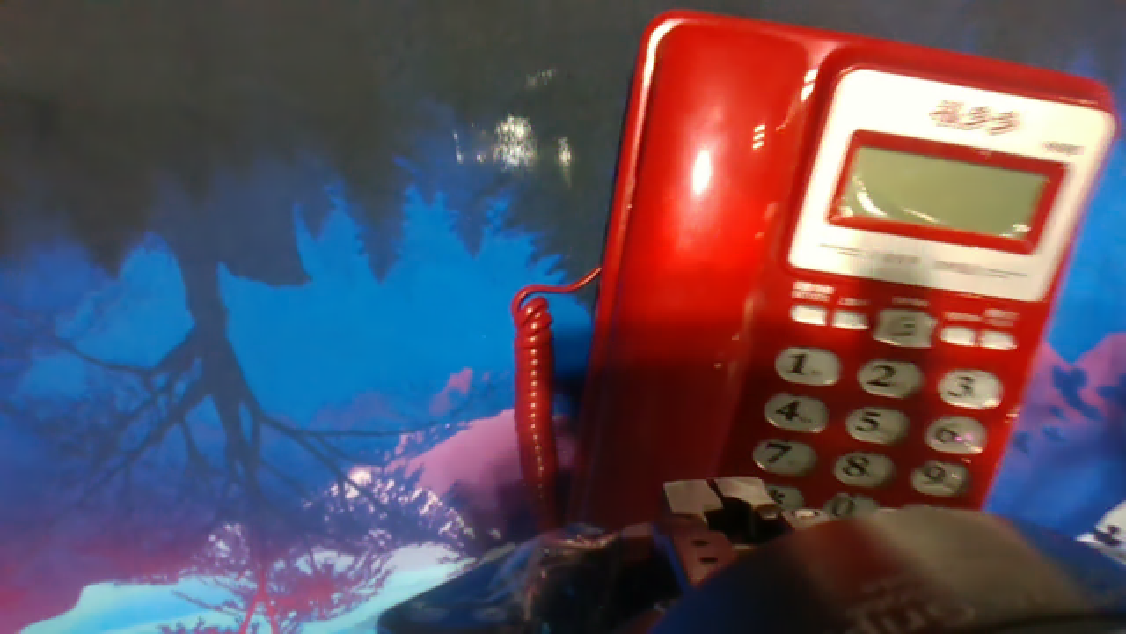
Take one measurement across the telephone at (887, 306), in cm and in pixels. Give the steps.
Real size ≈ 16.2 cm
Edges: (604, 261), (1043, 331)
Size in the image = √((1043 - 604)² + (331 - 261)²) = 445 px
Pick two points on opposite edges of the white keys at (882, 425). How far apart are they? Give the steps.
Real size ≈ 2.2 cm
Edges: (846, 421), (906, 429)
Size in the image = √((906 - 846)² + (429 - 421)²) = 61 px
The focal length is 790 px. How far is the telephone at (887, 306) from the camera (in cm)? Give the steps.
Distance = focal length · real size / size in the image = 790 · 16.2 / 445 = 28.8 cm
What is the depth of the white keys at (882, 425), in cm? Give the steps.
Distance = focal length · real size / size in the image = 790 · 2.2 / 61 = 28.5 cm
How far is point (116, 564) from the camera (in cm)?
33.8
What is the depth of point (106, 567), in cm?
33.8
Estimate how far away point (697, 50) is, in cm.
25.8
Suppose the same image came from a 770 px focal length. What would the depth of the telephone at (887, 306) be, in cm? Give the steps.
Distance = focal length · real size / size in the image = 770 · 16.2 / 445 = 28.0 cm
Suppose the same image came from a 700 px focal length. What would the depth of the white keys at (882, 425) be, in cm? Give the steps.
Distance = focal length · real size / size in the image = 700 · 2.2 / 61 = 25.2 cm
